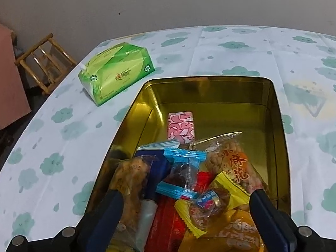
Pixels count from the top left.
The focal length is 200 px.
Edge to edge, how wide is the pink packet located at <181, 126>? 3.2 centimeters
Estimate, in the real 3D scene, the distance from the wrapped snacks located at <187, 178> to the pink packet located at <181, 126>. 7.4 centimeters
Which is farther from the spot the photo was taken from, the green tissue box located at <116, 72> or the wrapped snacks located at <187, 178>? the green tissue box
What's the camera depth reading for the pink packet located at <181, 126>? 23.3 centimeters
